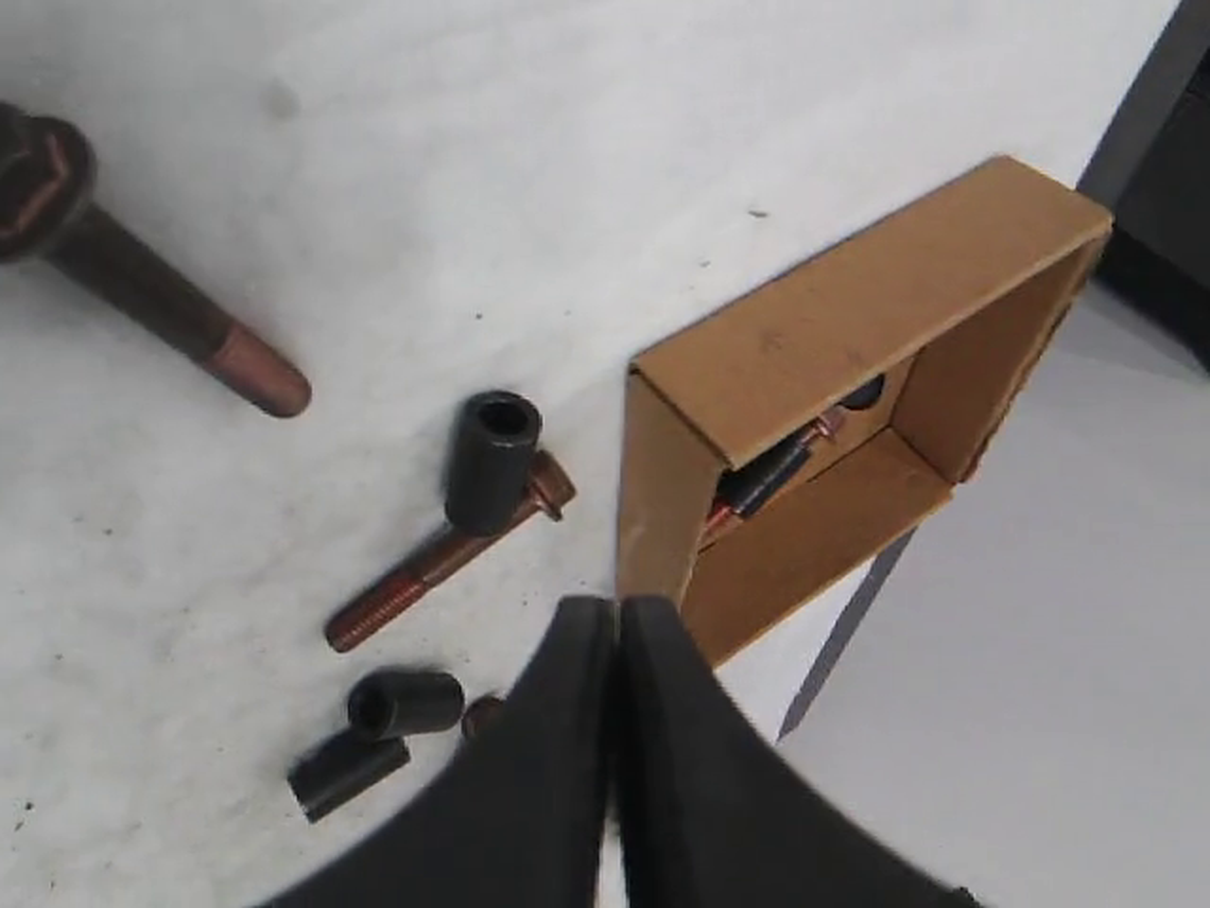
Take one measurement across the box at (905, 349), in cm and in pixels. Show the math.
Physical size ≈ 18.5 cm
Edge pixels: (617, 552), (1104, 210)
Apparent size = √((1104 - 617)² + (552 - 210)²) = 595 px
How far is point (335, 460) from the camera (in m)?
0.199
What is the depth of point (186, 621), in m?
0.206
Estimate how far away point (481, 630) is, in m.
0.302
